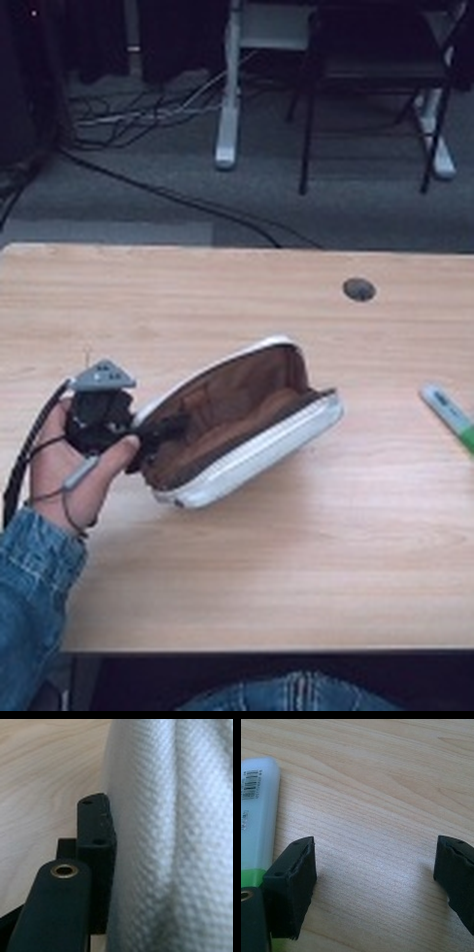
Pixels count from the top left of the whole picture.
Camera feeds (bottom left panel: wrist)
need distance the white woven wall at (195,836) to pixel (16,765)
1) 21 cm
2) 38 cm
1
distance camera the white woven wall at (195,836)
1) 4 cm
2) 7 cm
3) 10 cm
2
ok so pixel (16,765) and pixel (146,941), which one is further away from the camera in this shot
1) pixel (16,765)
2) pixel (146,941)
1
